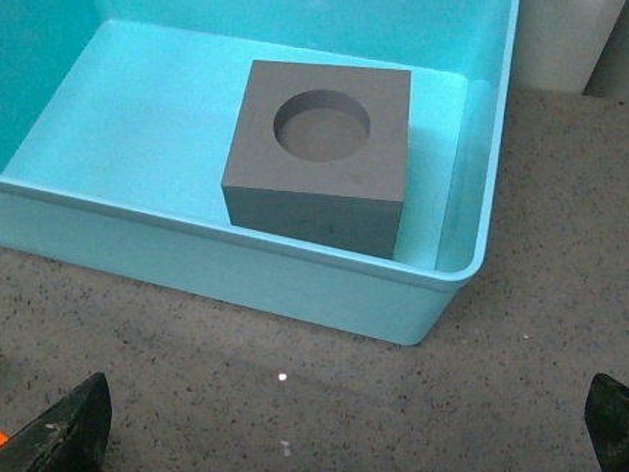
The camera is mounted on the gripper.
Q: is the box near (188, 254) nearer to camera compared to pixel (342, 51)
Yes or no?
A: yes
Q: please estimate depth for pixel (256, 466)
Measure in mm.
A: I'd say 291 mm.
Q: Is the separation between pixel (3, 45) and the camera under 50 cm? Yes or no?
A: yes
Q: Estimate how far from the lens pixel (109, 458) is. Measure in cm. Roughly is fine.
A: That's 29 cm.
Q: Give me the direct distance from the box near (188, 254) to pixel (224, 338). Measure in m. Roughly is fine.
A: Somewhere around 0.07 m.
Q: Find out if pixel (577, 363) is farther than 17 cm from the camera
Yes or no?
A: yes
